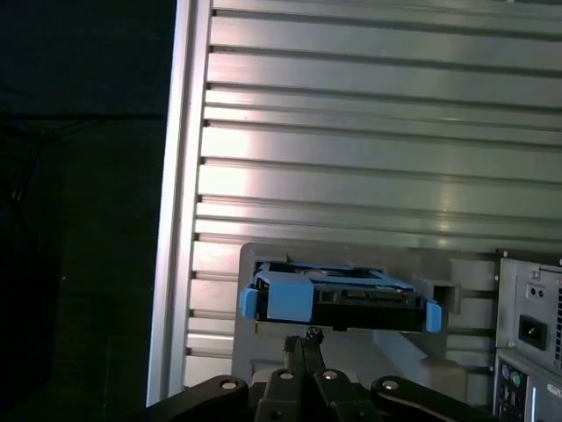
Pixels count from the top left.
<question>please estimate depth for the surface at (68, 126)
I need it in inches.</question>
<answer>Roughly 45 in</answer>
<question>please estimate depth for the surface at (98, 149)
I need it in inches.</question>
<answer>Roughly 47 in</answer>
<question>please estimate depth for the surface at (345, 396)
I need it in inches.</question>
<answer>Roughly 4 in</answer>
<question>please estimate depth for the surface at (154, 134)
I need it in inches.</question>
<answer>Roughly 47 in</answer>
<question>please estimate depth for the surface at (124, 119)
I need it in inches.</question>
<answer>Roughly 47 in</answer>
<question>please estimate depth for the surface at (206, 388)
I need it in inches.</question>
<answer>Roughly 4 in</answer>
